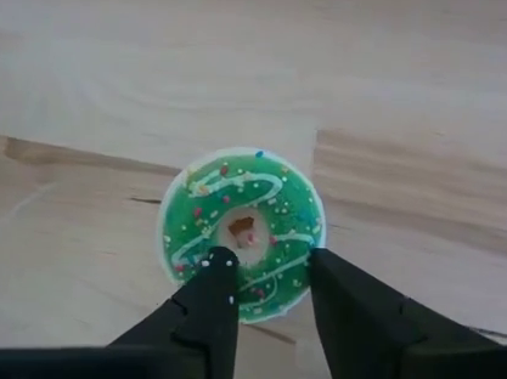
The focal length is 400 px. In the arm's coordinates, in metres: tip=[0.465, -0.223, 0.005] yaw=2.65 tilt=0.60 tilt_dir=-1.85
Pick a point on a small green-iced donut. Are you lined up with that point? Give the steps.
Small green-iced donut: pixel (242, 222)
Where the gripper would land if lowered straight down: (274, 263)
Error right in the image ≈ -0.008 m
Error up in the image ≈ 0.011 m
Image right, in the arm's axes = (cos(yaw), sin(yaw)) = (cos(2.65), sin(2.65)) = (-0.882, 0.472)
Image up, in the arm's axes = (-sin(yaw), cos(yaw)) = (-0.472, -0.882)
Move = error right × image right + error up × image up = -0.008 × (-0.882, 0.472) + 0.011 × (-0.472, -0.882) = (0.002, -0.013) m
New position = tip + move = (0.465, -0.223) + (0.002, -0.013) = (0.467, -0.236) m
Length of the move = √(0.002² + (-0.013)²) = 0.013 m
Lined up (within 0.02 m)? 0.013 < 0.02, so yes
